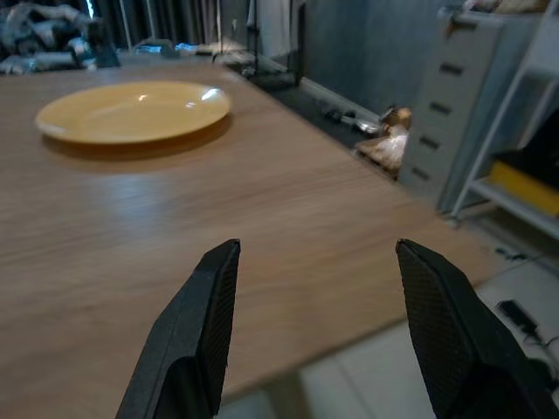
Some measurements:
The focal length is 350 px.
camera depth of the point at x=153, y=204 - 24.5 cm.
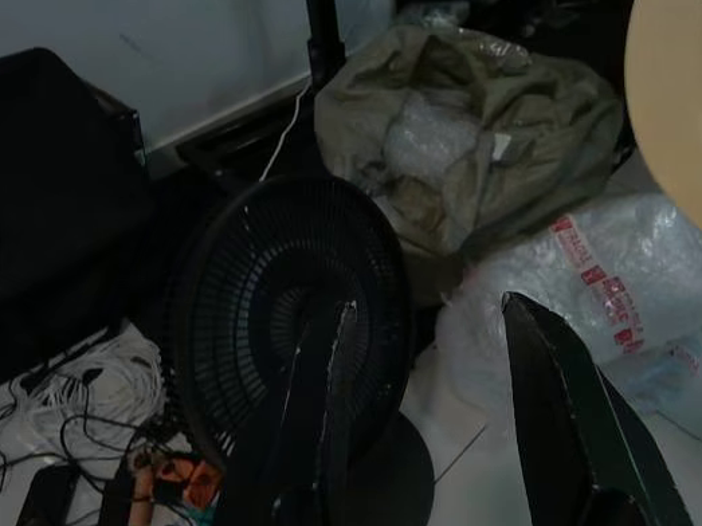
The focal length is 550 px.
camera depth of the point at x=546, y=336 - 8.9 cm.
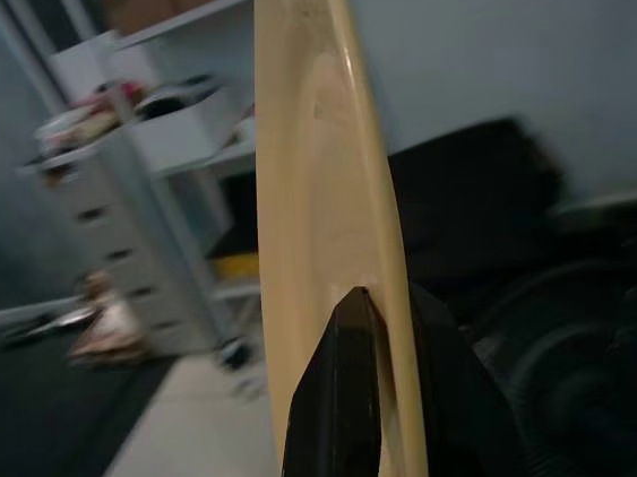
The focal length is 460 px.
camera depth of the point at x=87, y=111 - 128.3 cm.
